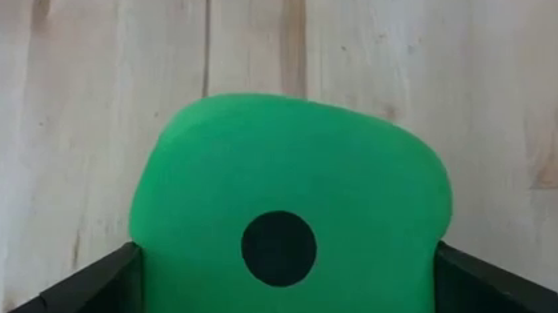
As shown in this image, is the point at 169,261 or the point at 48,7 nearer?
the point at 169,261

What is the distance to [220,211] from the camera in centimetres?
9.8

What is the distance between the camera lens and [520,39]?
19.1 centimetres

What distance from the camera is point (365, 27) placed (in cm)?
19.4

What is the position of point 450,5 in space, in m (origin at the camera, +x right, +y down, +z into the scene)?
(0.073, -0.065, 0.195)

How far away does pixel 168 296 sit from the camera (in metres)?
0.095

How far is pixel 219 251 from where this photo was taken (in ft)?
0.316

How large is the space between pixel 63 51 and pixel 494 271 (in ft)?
0.635

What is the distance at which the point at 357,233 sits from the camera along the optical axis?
0.322 feet

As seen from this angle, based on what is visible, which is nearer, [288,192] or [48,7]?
[288,192]

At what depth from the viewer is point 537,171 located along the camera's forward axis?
178 mm

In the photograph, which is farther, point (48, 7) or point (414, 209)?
point (48, 7)

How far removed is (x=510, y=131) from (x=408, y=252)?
11.1 centimetres

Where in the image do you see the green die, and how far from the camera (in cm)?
(292,252), 9.7 cm

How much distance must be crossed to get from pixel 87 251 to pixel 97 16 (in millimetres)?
108

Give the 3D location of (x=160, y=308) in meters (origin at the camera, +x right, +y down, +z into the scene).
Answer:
(-0.027, 0.035, 0.095)

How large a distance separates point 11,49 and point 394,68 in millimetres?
176

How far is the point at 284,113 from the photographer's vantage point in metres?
0.104
